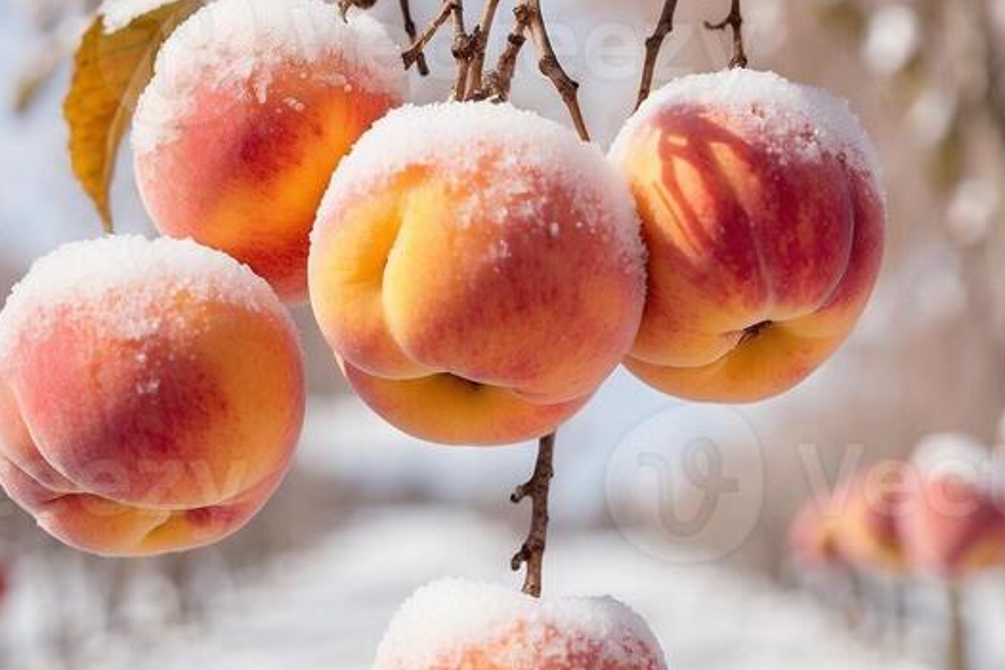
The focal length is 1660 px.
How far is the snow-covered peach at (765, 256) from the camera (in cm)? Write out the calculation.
Endpoints: (748, 68), (748, 404)
Physical span ≈ 15.3 cm
Span in the image = 404 − 68 = 336 px
Distance from the camera = focal length × physical span / span in the image = 1660 × 15.3 / 336 = 75.6 cm
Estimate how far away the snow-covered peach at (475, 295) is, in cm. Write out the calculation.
Endpoints: (475, 103), (475, 446)
Physical span ≈ 14.6 cm
Span in the image = 446 − 103 = 343 px
Distance from the camera = focal length × physical span / span in the image = 1660 × 14.6 / 343 = 70.7 cm
